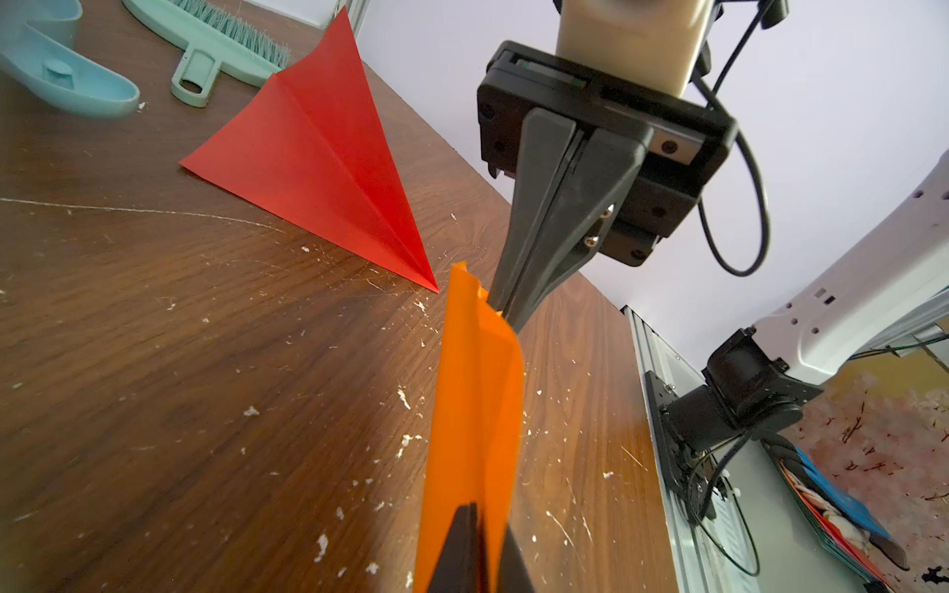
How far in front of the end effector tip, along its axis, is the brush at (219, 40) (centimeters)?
Around 31.4 cm

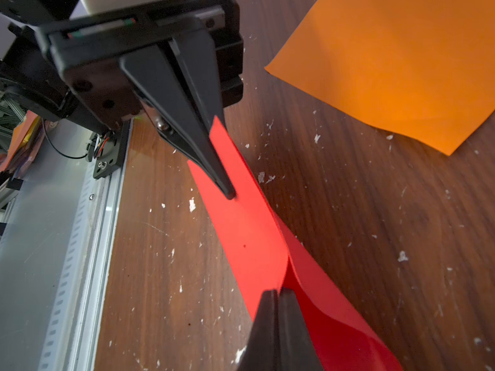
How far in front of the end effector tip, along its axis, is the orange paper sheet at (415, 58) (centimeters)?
Around 11.6 cm

